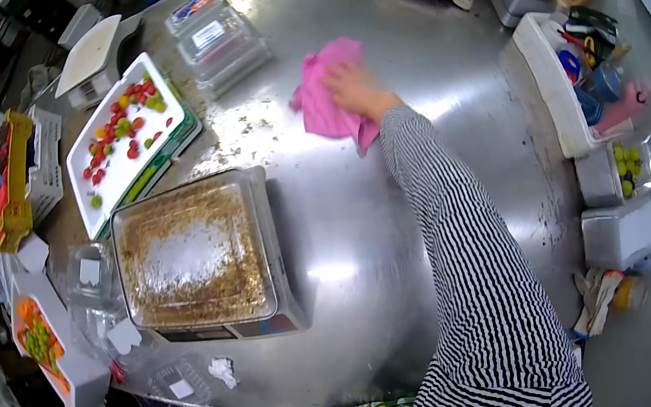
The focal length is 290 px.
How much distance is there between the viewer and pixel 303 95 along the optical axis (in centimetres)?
51.5

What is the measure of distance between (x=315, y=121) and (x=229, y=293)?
341 mm

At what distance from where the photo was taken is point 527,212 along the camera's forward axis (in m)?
0.47

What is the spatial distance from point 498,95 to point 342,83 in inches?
13.64

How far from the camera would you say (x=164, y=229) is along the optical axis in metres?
0.45

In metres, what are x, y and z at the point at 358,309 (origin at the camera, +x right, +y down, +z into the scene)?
(0.061, 0.195, 0.494)

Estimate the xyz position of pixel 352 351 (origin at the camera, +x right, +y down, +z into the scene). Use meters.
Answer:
(0.051, 0.285, 0.492)

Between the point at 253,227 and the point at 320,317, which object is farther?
the point at 320,317

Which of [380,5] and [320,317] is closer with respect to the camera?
[320,317]

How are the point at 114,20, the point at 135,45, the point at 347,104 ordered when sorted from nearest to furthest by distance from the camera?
the point at 347,104
the point at 114,20
the point at 135,45

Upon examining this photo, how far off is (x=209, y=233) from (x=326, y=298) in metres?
0.24

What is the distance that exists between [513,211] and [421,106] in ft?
0.92

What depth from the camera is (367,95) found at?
447 millimetres

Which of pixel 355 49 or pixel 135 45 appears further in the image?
pixel 135 45

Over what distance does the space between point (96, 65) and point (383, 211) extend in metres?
0.86

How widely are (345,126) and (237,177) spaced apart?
224 mm

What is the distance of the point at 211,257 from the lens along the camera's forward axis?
0.43 metres

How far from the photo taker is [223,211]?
0.44m

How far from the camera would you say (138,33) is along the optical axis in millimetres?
690

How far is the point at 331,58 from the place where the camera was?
53.4cm

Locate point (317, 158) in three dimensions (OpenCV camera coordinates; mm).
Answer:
(-16, -85, 535)

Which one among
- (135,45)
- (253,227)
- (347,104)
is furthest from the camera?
(135,45)

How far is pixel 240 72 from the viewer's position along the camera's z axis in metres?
0.57
